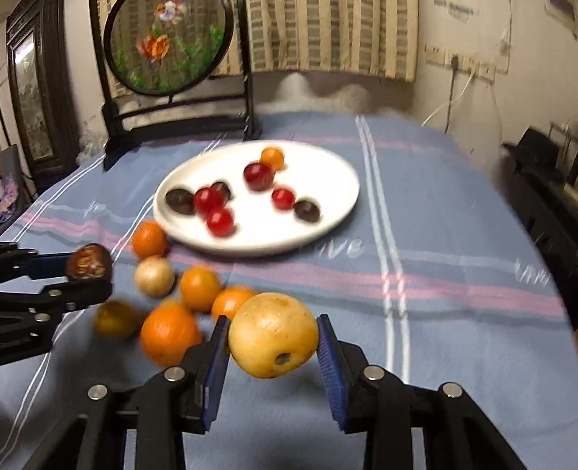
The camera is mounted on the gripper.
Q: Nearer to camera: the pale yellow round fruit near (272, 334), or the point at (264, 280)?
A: the pale yellow round fruit near (272, 334)
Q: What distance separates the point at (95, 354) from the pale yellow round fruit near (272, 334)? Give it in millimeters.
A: 195 millimeters
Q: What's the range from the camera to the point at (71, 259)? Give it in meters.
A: 0.148 meters
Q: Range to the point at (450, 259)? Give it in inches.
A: 9.4 inches
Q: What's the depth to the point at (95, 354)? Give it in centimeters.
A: 17.5 centimeters
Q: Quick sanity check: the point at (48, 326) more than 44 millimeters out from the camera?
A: yep
